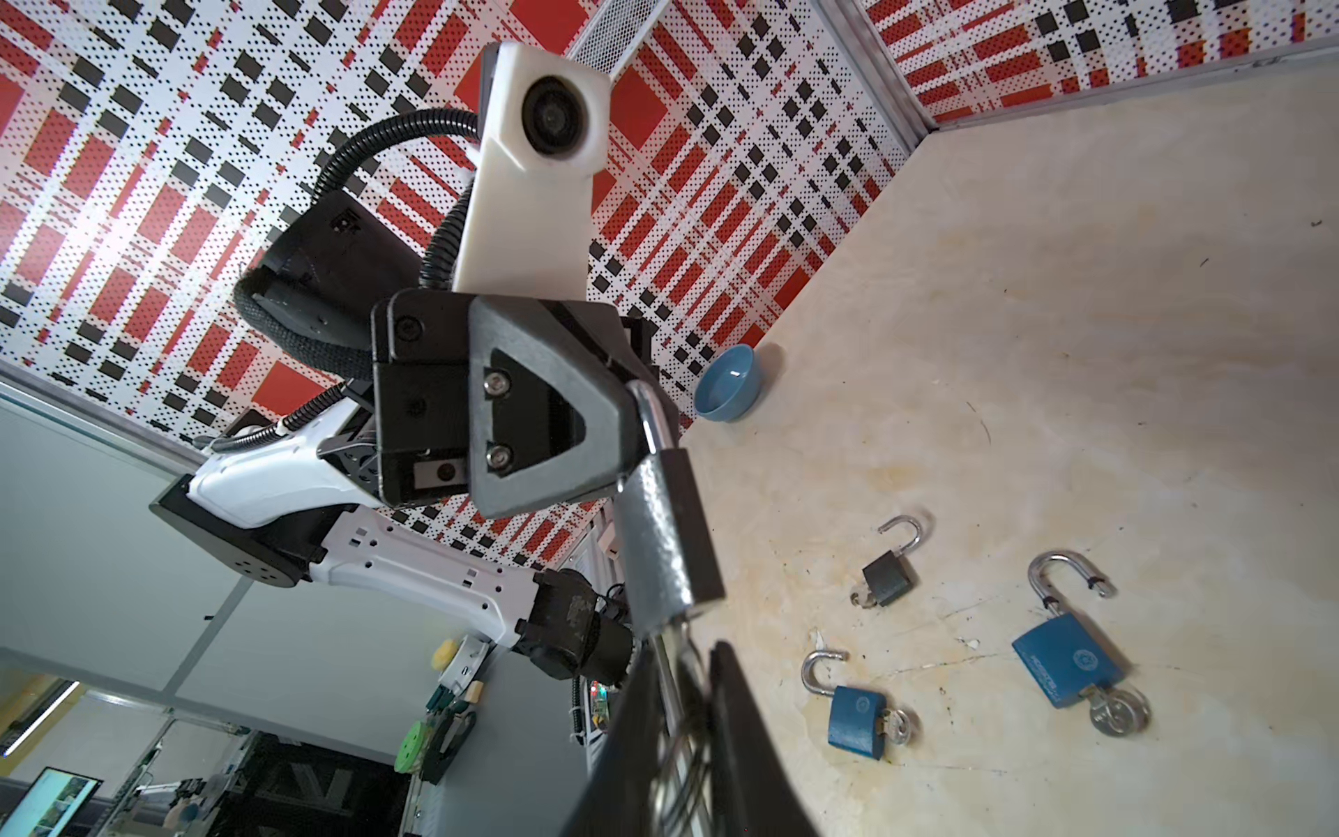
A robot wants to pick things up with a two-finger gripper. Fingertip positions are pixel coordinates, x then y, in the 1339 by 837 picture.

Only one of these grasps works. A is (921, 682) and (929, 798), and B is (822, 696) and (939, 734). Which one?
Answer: B

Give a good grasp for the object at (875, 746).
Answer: [[872, 782], [876, 677]]

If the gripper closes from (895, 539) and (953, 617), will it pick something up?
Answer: No

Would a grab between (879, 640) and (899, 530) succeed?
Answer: Yes

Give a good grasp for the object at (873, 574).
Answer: [[866, 559], [895, 618]]

